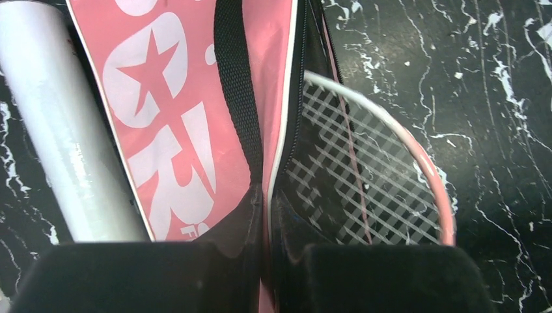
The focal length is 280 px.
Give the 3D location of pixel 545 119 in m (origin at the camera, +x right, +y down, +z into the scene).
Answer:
(0.258, -0.038, 0.262)

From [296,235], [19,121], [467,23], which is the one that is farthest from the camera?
[19,121]

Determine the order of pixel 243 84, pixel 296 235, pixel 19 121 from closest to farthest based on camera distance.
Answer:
1. pixel 296 235
2. pixel 243 84
3. pixel 19 121

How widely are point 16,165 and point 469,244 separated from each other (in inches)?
20.55

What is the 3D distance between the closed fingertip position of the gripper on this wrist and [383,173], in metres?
0.180

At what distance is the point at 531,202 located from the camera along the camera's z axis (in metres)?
0.273

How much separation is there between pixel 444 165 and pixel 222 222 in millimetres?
264

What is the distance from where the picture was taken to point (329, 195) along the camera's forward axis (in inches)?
11.45

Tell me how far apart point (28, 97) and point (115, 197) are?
0.402 ft

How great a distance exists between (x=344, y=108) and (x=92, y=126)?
260 mm

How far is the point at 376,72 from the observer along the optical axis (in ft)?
0.903

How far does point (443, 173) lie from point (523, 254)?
115mm

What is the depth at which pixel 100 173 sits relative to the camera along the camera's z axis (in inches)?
11.25

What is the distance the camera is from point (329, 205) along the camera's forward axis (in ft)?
0.956

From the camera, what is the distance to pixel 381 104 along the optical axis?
0.278 metres

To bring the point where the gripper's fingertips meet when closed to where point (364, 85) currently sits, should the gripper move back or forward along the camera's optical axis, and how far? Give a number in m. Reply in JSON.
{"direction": "forward", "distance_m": 0.129}

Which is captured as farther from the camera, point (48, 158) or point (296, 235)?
point (48, 158)

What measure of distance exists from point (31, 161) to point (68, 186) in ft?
0.371

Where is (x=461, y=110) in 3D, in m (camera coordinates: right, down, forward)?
(0.184, -0.047, 0.270)

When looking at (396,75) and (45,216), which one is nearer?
(396,75)

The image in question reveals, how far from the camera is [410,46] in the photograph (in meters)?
0.268

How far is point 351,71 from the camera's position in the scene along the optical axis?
27.8 centimetres

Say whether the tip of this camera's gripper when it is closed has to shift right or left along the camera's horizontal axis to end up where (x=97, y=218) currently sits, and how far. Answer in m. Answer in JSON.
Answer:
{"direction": "left", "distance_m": 0.169}

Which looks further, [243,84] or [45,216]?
[45,216]

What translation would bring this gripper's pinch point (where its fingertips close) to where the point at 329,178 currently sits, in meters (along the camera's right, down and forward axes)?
(0.063, 0.002, 0.140)

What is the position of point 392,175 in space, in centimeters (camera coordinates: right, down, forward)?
(12.3, 1.6, 28.6)

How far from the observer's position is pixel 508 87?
0.262 metres
